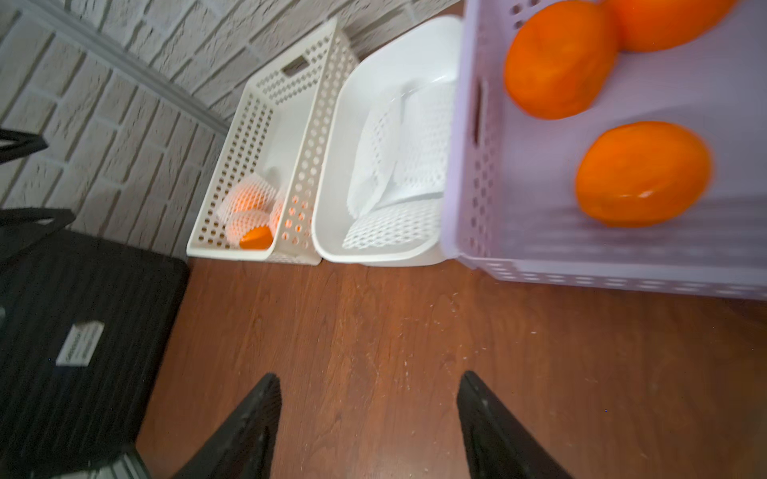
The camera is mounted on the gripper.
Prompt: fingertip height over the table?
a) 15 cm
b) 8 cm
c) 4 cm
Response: a

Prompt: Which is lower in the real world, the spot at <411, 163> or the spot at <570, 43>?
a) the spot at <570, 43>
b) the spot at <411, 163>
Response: b

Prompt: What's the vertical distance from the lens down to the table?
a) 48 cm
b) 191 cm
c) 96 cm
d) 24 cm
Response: d

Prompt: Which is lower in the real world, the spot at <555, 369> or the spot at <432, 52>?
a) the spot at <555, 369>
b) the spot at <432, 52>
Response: a

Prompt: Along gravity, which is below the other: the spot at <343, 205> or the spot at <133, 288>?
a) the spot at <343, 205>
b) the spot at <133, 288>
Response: a

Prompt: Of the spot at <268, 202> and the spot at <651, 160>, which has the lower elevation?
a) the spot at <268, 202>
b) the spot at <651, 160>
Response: a

